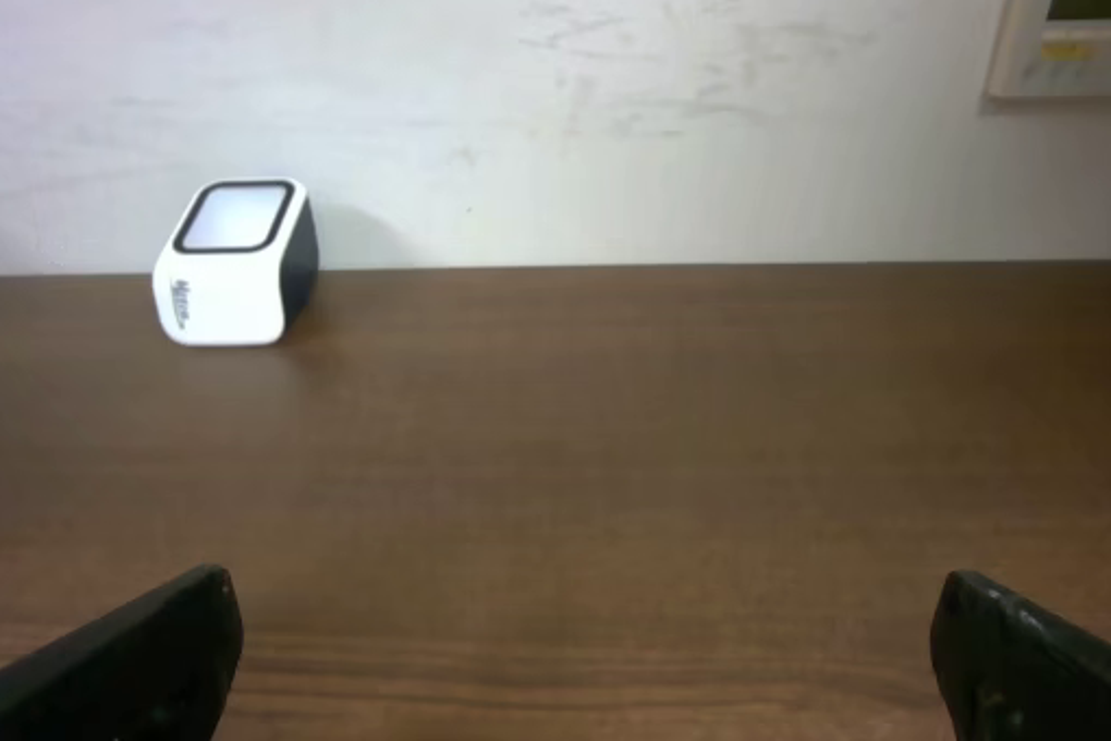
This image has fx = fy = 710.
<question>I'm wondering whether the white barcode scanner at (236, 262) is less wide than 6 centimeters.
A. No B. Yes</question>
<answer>A</answer>
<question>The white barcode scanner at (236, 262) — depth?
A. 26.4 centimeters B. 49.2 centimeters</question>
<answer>B</answer>
